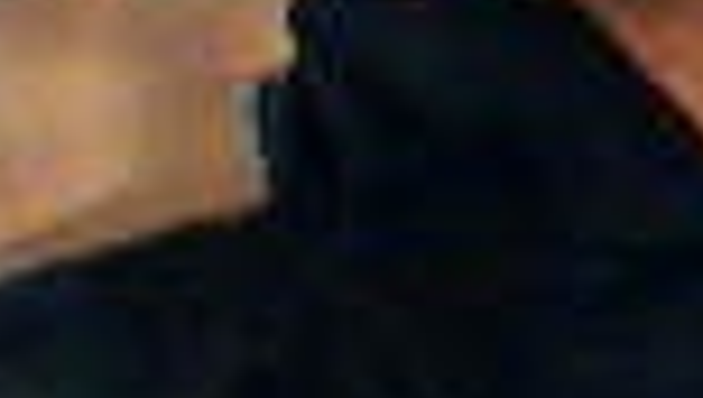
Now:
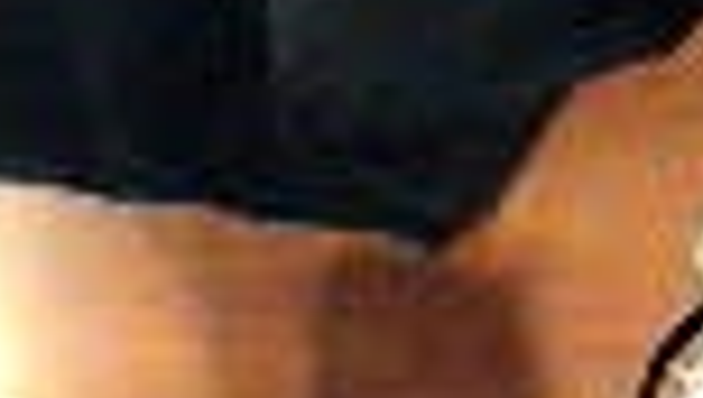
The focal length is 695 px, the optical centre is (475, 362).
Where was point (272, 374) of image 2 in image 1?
out of view
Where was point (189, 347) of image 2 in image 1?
out of view
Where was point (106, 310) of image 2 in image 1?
out of view
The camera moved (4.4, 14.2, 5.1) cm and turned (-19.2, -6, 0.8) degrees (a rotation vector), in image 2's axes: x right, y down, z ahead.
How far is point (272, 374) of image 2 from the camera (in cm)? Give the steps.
Match in image 1: out of view, so can't triangulate
Depth: about 33.7 cm
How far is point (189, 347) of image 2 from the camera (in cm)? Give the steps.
Match in image 1: out of view, so can't triangulate
Depth: about 36.0 cm
